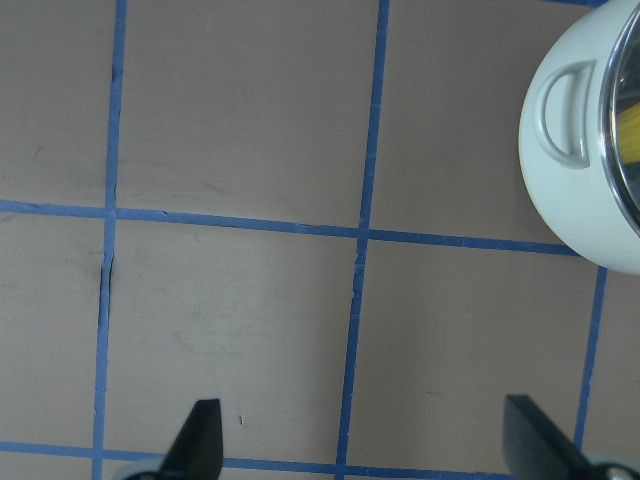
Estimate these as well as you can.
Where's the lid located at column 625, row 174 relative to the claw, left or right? right
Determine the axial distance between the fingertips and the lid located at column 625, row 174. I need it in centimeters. 15.8cm
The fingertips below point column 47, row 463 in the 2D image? no
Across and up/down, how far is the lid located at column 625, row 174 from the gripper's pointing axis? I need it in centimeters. 19.1cm right, then 8.6cm up
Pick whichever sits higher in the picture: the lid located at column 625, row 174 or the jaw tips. the lid located at column 625, row 174
